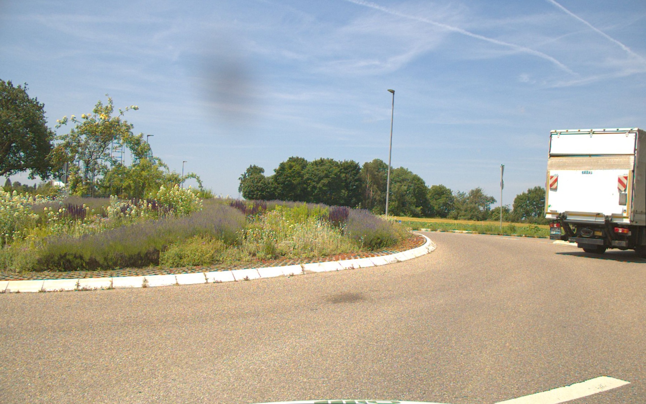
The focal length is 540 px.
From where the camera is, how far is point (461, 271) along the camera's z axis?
37.8 feet

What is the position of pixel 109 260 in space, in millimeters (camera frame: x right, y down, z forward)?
(-3947, 1056, 9795)

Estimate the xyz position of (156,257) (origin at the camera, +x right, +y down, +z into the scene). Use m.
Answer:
(-3.26, 1.07, 10.33)

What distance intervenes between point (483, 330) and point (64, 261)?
722 centimetres

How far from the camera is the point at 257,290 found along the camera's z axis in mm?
8836

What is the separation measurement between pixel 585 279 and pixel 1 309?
10.4 metres

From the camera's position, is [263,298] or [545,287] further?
[545,287]

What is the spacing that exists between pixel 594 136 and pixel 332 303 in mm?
11426

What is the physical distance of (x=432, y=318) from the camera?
22.8 ft

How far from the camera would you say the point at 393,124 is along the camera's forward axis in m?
34.0

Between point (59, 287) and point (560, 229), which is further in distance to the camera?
point (560, 229)

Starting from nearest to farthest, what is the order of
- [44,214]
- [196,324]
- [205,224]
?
[196,324]
[205,224]
[44,214]

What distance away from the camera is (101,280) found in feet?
29.1

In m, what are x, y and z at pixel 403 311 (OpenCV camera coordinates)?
(1.03, 1.46, 7.43)

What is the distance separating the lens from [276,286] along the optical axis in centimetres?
930

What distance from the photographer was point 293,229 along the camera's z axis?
564 inches

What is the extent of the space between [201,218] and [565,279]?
26.2 feet

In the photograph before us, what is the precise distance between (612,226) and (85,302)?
13792 mm

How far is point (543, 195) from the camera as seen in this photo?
16725 mm

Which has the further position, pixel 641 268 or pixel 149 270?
pixel 641 268

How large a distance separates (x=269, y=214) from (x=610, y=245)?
11.4 m

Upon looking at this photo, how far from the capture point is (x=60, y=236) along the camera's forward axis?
32.4 feet

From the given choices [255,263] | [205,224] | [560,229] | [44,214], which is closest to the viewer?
[255,263]
